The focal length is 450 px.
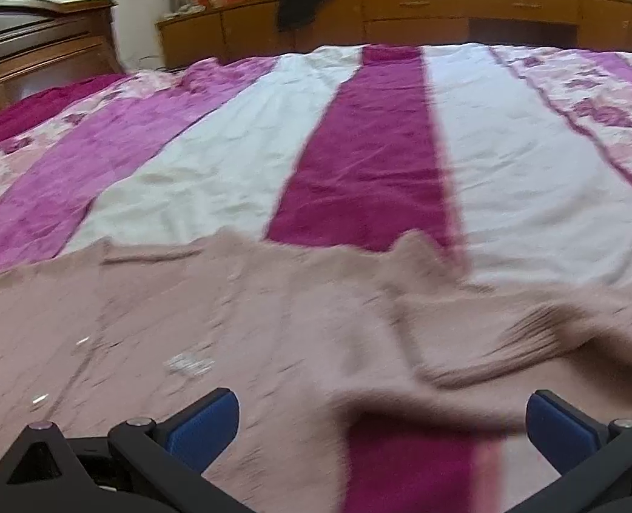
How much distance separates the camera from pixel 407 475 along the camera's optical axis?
7.32 inches

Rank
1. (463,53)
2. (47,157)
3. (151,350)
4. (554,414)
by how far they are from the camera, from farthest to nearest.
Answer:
(463,53)
(47,157)
(151,350)
(554,414)

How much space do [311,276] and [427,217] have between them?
0.419 feet

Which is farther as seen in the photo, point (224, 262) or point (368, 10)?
point (368, 10)

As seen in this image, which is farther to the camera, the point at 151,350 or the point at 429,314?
the point at 151,350

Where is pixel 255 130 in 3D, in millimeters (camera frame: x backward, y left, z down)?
(-754, 107, -216)

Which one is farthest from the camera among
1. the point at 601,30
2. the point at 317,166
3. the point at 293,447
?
the point at 601,30

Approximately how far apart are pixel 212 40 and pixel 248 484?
8.440 ft

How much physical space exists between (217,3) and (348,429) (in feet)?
9.054

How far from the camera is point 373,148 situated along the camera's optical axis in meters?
0.590

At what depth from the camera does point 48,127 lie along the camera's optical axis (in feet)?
3.536

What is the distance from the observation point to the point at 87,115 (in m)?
1.162

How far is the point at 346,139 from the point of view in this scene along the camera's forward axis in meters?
0.635

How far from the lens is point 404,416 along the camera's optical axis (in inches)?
8.15

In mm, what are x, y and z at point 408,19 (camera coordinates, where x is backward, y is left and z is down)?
(-2087, -436, -1234)

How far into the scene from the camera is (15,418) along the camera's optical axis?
0.861 feet

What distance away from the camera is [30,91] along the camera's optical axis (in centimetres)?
132.5

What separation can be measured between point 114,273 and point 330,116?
0.462 m

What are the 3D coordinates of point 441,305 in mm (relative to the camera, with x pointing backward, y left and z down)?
(-281, -80, 31)

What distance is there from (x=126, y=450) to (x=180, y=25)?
274.9 centimetres

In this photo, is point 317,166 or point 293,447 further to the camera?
point 317,166

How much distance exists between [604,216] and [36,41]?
76.28 inches

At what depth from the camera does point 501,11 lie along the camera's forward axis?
1962 millimetres
